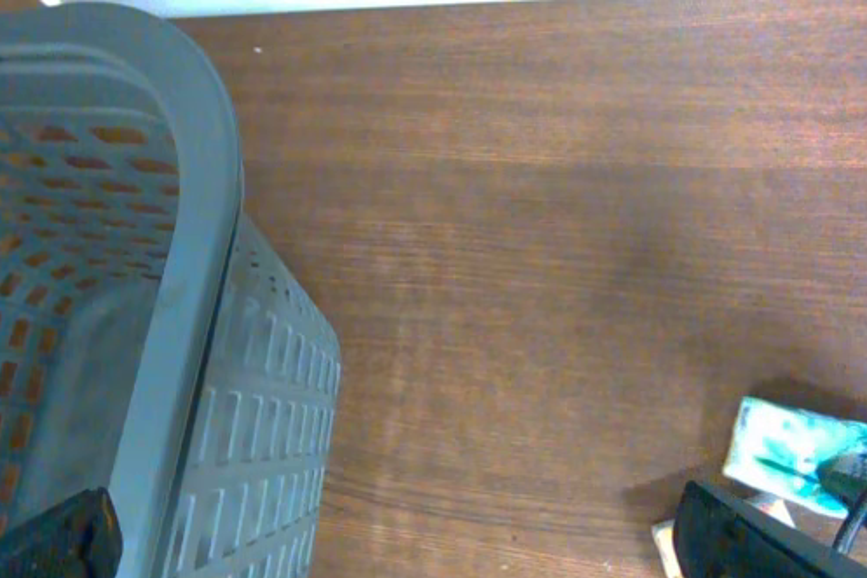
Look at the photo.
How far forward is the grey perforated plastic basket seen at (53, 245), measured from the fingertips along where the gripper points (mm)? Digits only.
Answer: 289
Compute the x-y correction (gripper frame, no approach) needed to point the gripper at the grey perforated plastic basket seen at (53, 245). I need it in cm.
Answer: left 23.4 and down 5.2
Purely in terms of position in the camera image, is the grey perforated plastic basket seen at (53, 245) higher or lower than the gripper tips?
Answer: higher
